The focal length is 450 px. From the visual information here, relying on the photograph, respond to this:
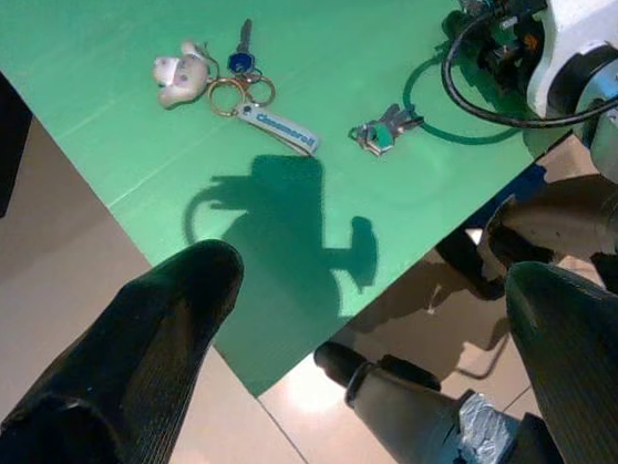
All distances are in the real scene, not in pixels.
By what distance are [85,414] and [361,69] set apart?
32.1cm

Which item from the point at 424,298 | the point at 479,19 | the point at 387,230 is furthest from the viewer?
the point at 424,298

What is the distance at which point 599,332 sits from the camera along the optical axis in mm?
68

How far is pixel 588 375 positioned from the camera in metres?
0.068

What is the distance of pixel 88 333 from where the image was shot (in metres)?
0.068

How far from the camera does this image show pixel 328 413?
77.4 cm

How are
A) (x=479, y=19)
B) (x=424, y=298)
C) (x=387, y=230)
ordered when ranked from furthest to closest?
(x=424, y=298) → (x=387, y=230) → (x=479, y=19)

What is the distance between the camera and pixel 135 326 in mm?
66

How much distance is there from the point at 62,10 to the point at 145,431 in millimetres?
359

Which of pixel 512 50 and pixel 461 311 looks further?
pixel 461 311

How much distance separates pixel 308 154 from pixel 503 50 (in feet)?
0.485

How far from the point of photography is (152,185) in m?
0.307

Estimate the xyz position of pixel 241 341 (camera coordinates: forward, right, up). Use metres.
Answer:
(0.293, -0.044, -0.073)

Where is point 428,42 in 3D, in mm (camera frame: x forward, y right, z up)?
(342, 92, 146)

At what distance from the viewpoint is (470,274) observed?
2.706 ft

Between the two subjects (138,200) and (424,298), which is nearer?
(138,200)

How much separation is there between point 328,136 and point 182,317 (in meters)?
0.263

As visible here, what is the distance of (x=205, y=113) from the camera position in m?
0.319

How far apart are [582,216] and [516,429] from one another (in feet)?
0.775

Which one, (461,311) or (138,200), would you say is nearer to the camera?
(138,200)

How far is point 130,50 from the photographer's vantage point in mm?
324

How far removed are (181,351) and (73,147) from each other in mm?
283

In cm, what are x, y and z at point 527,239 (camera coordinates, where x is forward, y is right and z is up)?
(55.6, 27.8, -1.1)
